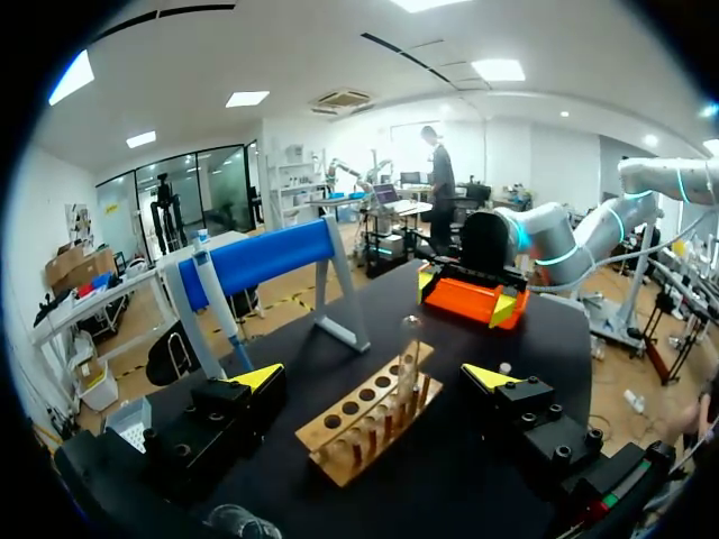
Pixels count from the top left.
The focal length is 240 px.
From where this photo was taken, how far away is the surface at <525, 246>? Reply in plain English. -> Approximately 0.40 metres.
Say the depth of the surface at <520, 372>. Reply in plain English. -> Roughly 0.39 metres.
What's the 3D distance the surface at <525, 246> to the surface at <520, 372>? Reply in plain English. -> I'd say 0.25 metres.
Depth reading at the surface at <220, 166>? Reply in plain English. -> About 4.31 metres from the camera.
Is the surface at <385, 226> nearer to the camera than the surface at <388, 126>, or the other way round? Reply in plain English. -> The surface at <385, 226>, it seems.
Distance of the surface at <430, 83> from the lens? Reply in plain English. -> 2.62 metres, roughly.
